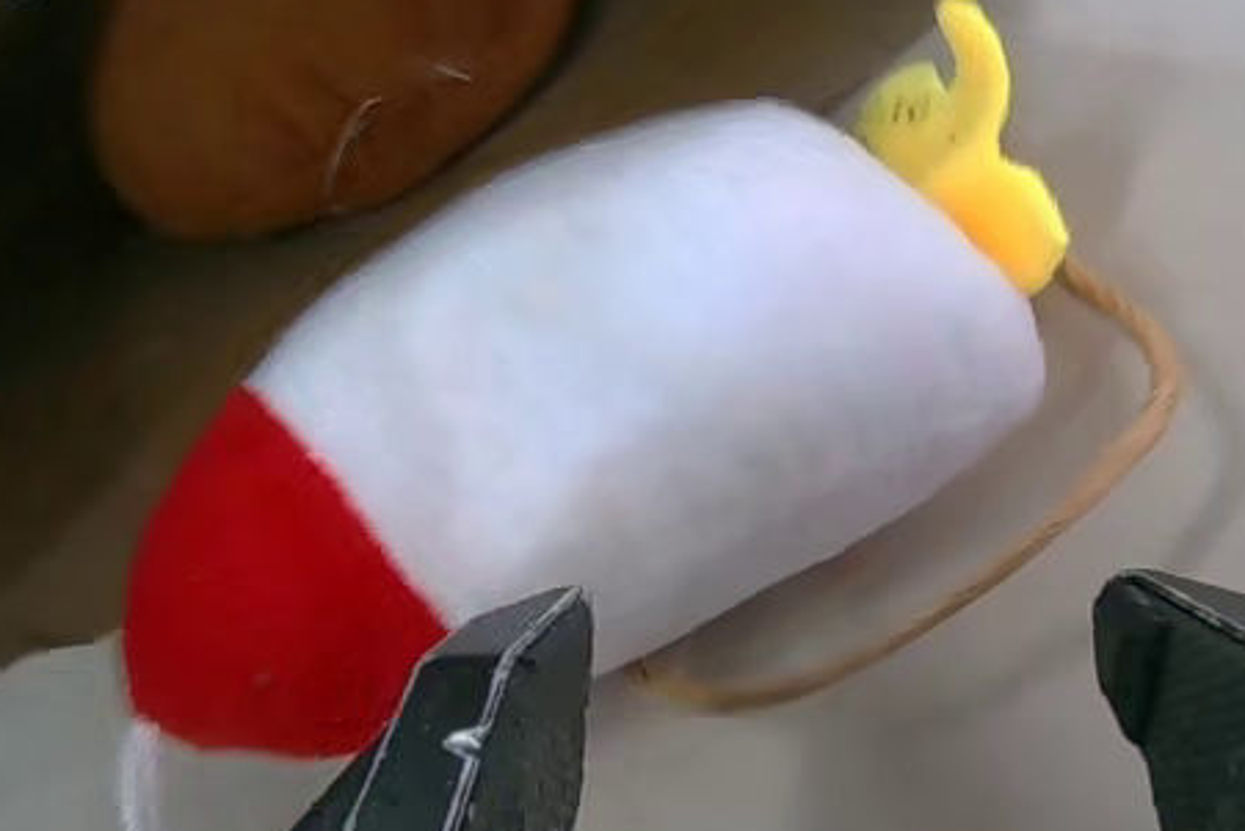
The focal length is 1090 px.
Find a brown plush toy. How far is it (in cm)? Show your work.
Location: (327, 20)
Endpoints: (100, 37), (564, 37)
Apparent size = 564 - 100 = 464 px
True size ≈ 7.7 cm
Depth = focal length * true size / apparent size = 1090 * 7.7 / 464 = 18.1 cm
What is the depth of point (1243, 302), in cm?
14.3
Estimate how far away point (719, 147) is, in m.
0.132
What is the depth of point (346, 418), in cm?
12.0
